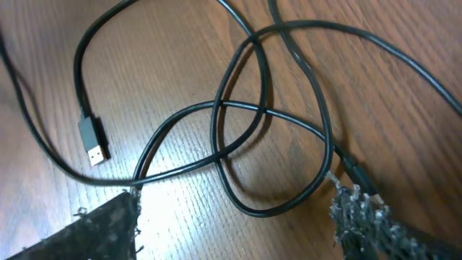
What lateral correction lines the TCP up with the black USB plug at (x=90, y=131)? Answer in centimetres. Left by 12 cm
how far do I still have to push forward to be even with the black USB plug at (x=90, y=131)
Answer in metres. Approx. 0.10 m
